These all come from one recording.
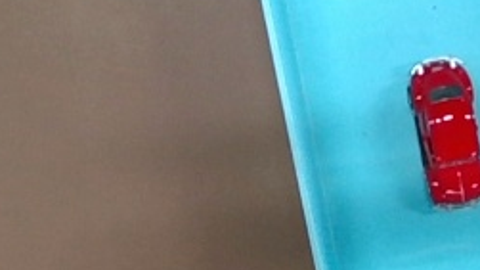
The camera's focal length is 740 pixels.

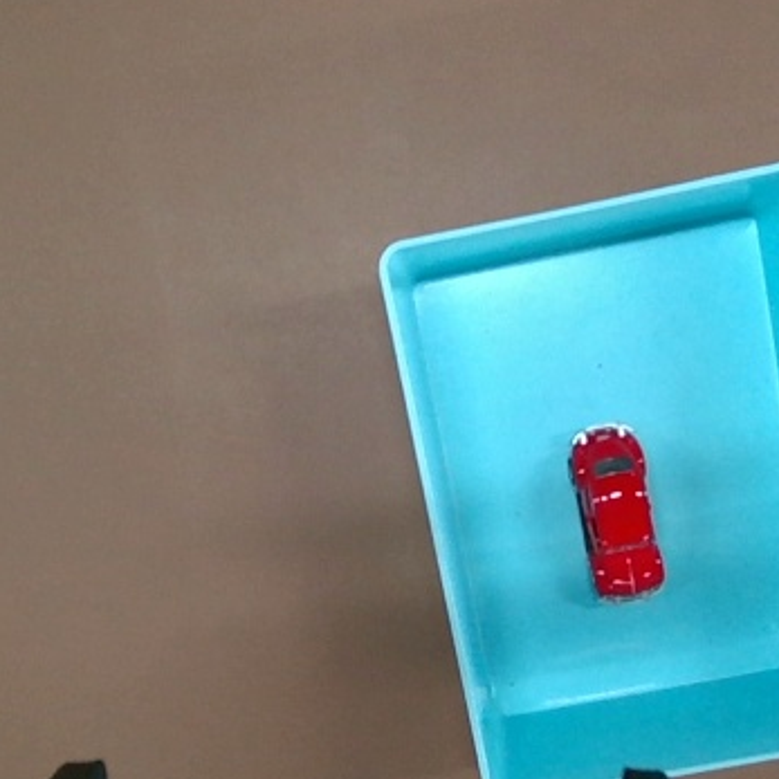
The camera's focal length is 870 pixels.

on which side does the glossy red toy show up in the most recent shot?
right
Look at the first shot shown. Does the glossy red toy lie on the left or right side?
right
